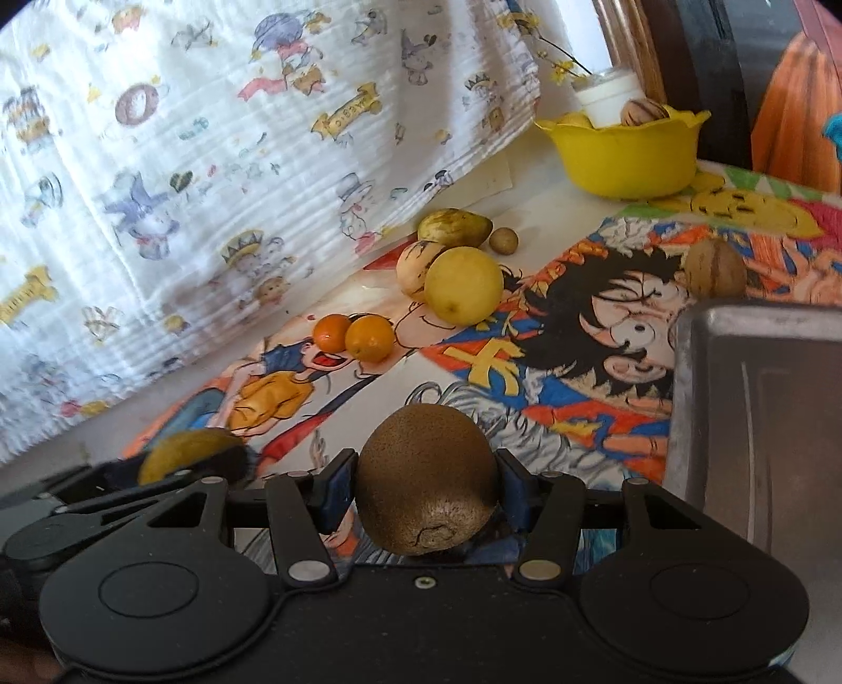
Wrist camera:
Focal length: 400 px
Would the kiwi at (428, 469) go between two walls 0.065 m apart? -> Yes
Quick check: how far is the cloth at (200, 164) from the small brown round fruit at (714, 267)? Reply in plain English. -> Estimated: 0.357 m.
